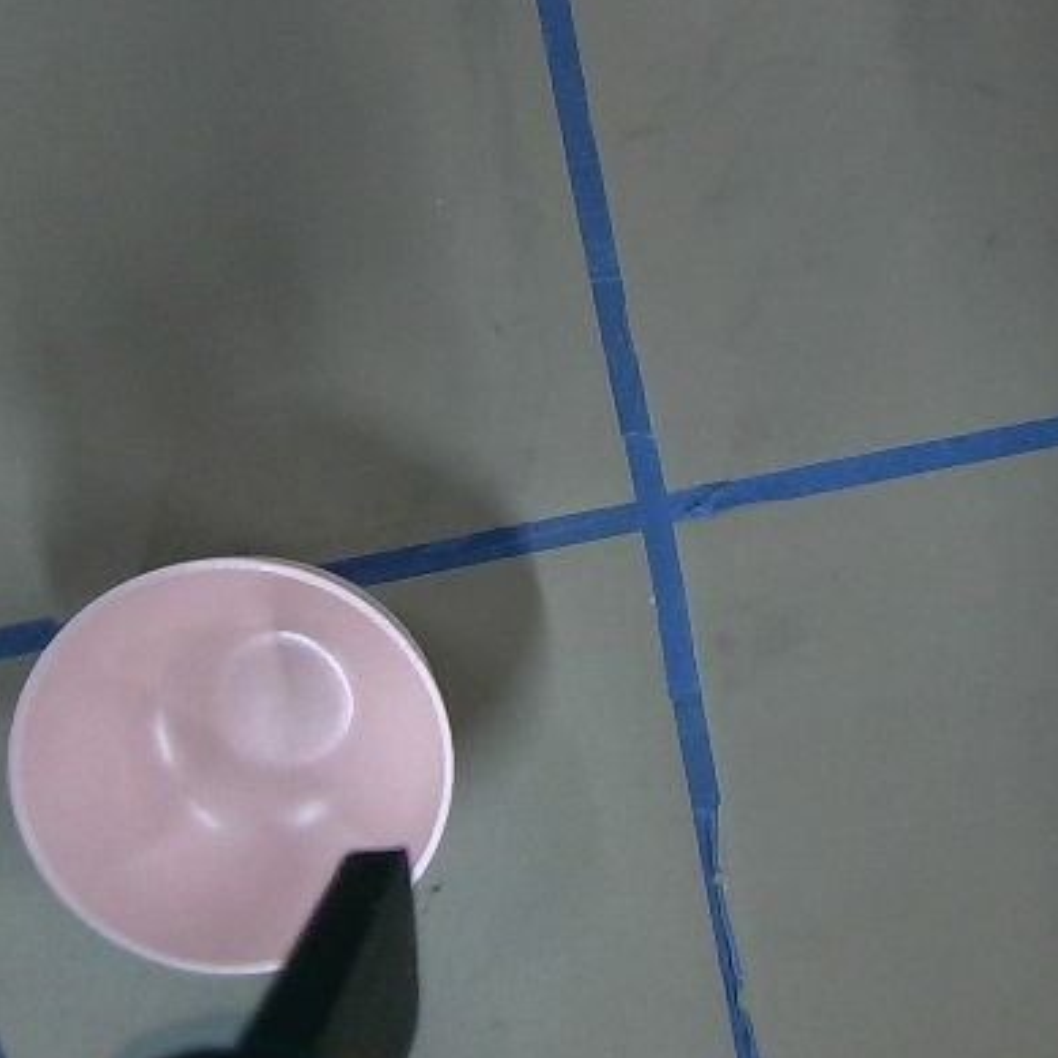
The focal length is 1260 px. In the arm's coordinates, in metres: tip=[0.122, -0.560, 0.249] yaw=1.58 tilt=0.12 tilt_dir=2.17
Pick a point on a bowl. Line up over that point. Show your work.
Bowl: pixel (235, 724)
Spot straight below the gripper: (667, 568)
Offset right in the image ~ -0.138 m
Offset up in the image ~ -0.046 m
Image right, in the arm's axes = (cos(yaw), sin(yaw)) = (cos(1.58), sin(1.58)) = (-0.009, 1.000)
Image up, in the arm's axes = (-sin(yaw), cos(yaw)) = (-1.000, -0.009)
Move = offset right * image right + offset up * image up = -0.138 * (-0.009, 1.000) + (-0.046) * (-1.000, -0.009) = (0.047, -0.138) m
Target = tip + move = (0.122, -0.560) + (0.047, -0.138) = (0.169, -0.698) m
Length of the move = sqrt(0.047**2 + (-0.138)**2) = 0.146 m
Lined up before moving (within 0.02 m)? 0.146 >= 0.02, so no
